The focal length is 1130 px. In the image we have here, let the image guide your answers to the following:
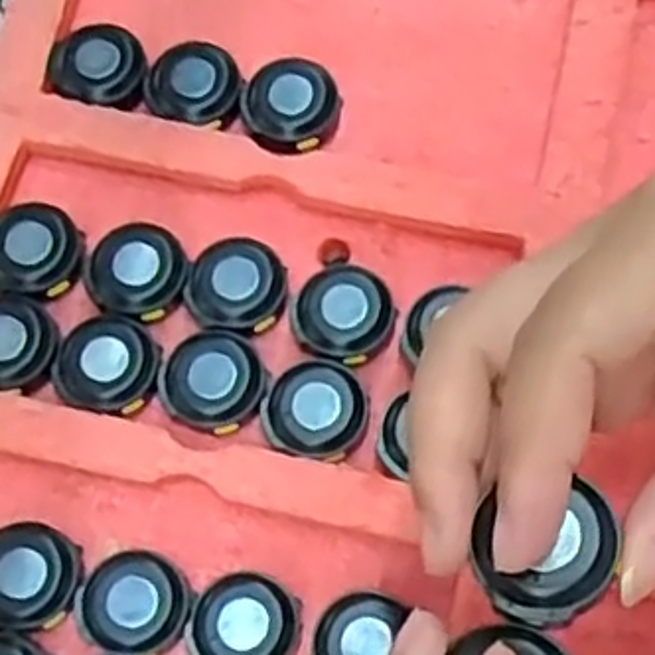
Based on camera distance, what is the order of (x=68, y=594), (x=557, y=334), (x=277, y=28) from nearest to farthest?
(x=557, y=334)
(x=68, y=594)
(x=277, y=28)

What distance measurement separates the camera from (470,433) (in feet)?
0.73

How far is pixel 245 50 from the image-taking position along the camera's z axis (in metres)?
0.38

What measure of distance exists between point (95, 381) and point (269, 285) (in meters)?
0.06

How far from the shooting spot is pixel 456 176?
350 mm

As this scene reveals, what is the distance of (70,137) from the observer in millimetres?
360

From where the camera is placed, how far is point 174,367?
1.093 feet

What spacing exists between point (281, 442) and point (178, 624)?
58mm

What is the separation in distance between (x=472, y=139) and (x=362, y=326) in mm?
76

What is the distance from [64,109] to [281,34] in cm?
7.5

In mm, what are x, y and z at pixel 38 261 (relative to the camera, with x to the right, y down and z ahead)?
(-87, -20, 344)

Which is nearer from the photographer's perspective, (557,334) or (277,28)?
(557,334)

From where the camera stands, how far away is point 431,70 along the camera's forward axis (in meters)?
0.38

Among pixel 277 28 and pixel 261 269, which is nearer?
pixel 261 269

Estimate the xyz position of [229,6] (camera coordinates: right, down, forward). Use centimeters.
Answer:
(-3.2, -10.7, 38.6)

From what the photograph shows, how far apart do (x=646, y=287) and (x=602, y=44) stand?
175 millimetres

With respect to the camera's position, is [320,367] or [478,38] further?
[478,38]

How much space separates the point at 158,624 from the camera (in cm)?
30.6

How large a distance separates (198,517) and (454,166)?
13.4 cm

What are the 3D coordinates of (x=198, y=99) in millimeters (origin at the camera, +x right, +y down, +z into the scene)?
(-41, -72, 364)

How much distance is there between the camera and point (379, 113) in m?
0.37

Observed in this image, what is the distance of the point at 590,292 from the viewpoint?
0.689 feet

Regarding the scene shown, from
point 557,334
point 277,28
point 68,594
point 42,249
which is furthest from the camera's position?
point 277,28
